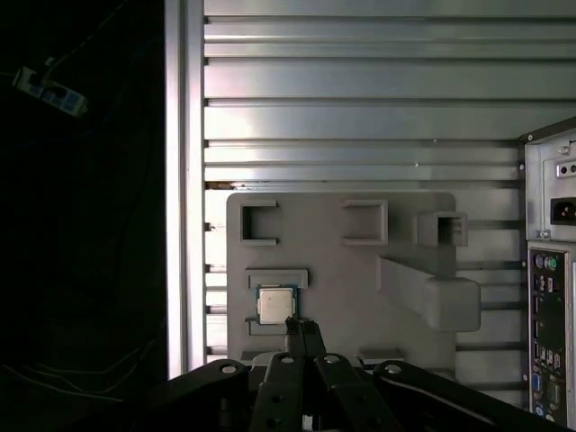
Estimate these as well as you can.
farther from viewpoint the cpu seen at (275, 305) vs the point at (59, 392): the point at (59, 392)
depth to the point at (296, 269): 328 millimetres
camera depth of the point at (272, 87): 342 millimetres
the point at (297, 49) distance from viewpoint: 342 millimetres
distance the cpu seen at (275, 305) to the point at (295, 68): 225 millimetres
